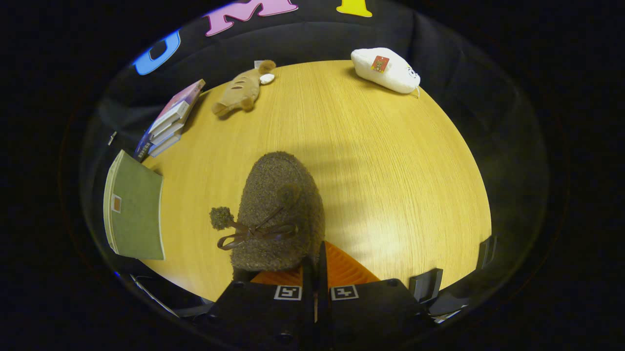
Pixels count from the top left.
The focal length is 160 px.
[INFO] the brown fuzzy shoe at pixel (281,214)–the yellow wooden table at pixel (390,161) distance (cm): 21.2
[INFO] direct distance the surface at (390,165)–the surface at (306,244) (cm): 20.9
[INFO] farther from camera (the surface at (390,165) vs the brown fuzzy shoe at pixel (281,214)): surface at (390,165)
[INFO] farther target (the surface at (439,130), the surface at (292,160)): surface at (439,130)
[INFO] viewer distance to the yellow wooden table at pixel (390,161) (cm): 25.3
